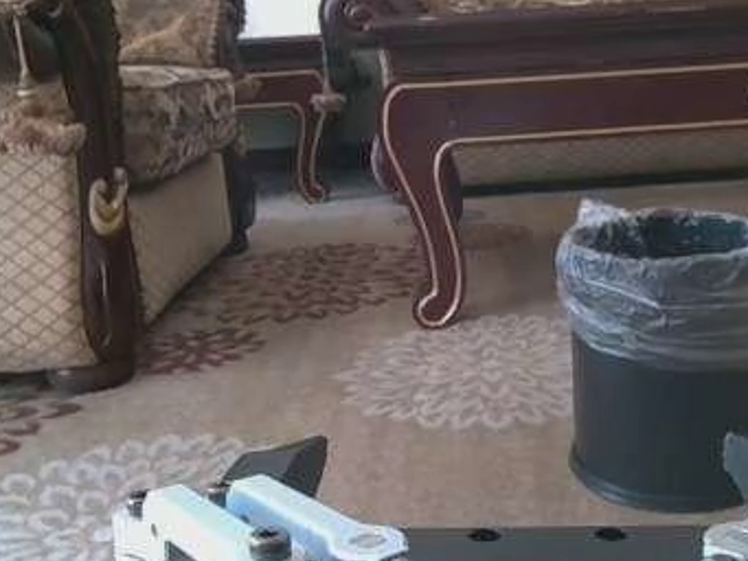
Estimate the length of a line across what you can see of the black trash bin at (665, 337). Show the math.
Physical size: about 34.0 cm
Endpoints: (651, 510), (677, 211)
Apparent size = sqrt((677 - 651)^2 + (510 - 211)^2) = 300 px
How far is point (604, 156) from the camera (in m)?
2.577
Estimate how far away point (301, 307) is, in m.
1.628
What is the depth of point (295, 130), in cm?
329.7
